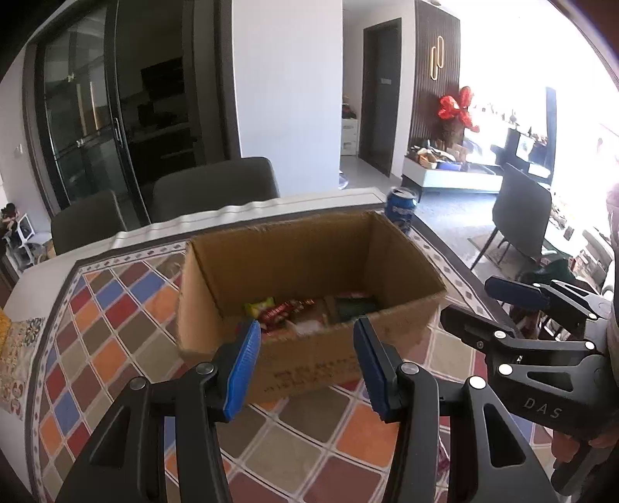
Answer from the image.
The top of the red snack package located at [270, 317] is 0.041 m above the table.
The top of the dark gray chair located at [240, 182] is 0.095 m above the table.
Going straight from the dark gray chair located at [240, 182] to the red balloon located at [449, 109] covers 2.450 m.
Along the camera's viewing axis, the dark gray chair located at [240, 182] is 0.626 m out.
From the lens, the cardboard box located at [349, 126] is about 3.075 m away.
